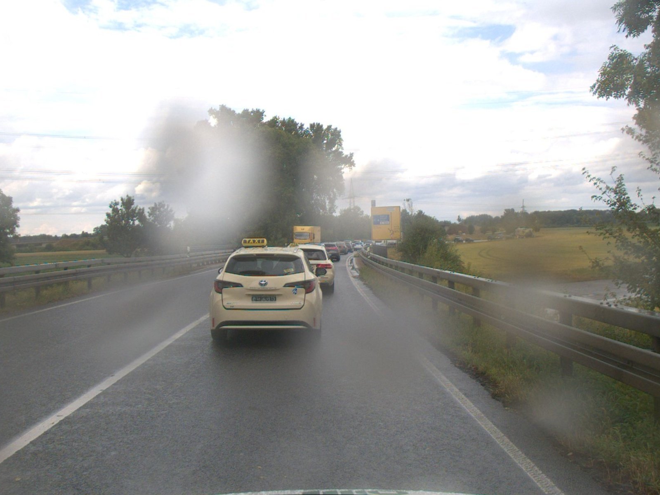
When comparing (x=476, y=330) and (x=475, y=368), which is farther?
(x=476, y=330)

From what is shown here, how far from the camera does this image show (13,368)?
8.06 m

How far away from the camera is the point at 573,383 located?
21.5ft

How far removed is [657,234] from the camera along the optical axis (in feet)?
26.7

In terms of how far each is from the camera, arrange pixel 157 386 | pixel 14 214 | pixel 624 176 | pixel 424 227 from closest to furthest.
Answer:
pixel 157 386 < pixel 624 176 < pixel 424 227 < pixel 14 214

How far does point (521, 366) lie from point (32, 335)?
791 centimetres

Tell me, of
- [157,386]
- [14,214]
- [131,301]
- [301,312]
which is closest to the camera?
[157,386]

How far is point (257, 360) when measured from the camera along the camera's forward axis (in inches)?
357

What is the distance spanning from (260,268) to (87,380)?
434 cm

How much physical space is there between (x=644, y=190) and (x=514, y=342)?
113 inches

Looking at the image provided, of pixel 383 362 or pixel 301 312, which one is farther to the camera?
pixel 301 312

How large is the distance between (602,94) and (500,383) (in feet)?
28.4

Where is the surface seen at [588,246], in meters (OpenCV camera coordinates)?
(3.58, -0.01, 9.29)

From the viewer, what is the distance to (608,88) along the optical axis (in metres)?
13.4

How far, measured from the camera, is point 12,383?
7279mm

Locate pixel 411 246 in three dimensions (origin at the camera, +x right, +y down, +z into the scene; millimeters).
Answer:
(4096, -22, 33482)

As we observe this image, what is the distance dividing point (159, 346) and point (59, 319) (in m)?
4.44

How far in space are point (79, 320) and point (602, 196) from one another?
9.76m

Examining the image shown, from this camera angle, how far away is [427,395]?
6846 mm

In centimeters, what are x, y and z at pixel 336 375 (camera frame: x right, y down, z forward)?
(8, 144, 787)

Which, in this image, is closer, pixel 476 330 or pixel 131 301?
pixel 476 330

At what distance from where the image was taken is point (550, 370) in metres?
7.56

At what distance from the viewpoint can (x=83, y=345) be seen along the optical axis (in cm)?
1007
